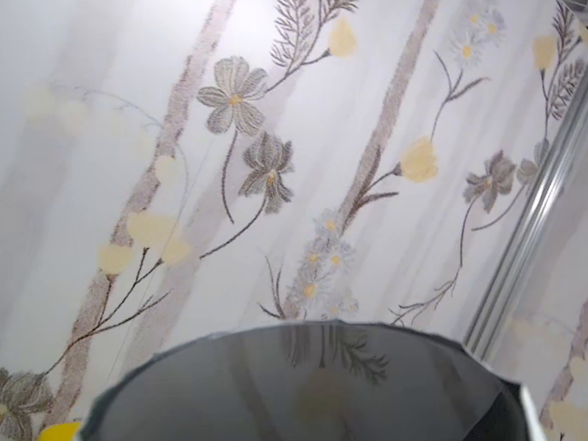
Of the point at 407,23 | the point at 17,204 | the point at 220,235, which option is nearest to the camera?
the point at 17,204

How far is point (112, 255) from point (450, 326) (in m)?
0.611

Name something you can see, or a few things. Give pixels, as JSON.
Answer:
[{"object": "thermos lid", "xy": [306, 432]}]

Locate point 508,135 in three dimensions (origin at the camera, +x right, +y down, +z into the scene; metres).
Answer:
(0.394, -0.148, 0.874)

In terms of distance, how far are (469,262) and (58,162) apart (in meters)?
0.692

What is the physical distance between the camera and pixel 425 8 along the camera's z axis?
74.7 cm

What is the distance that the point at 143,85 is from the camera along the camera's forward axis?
1.926ft

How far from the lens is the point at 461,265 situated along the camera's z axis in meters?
0.891

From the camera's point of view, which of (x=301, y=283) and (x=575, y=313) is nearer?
(x=301, y=283)

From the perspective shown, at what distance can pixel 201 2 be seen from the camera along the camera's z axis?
59.7 centimetres

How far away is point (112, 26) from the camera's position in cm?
55.6

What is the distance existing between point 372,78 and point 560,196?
0.448 meters

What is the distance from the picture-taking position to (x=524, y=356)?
86.7cm

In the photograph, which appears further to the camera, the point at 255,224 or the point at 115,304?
the point at 255,224

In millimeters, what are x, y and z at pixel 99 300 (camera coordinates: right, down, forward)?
(-233, 88, 617)

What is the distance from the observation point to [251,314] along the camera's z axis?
72.4 cm

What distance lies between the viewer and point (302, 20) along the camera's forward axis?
2.169 feet

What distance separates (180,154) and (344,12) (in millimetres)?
299
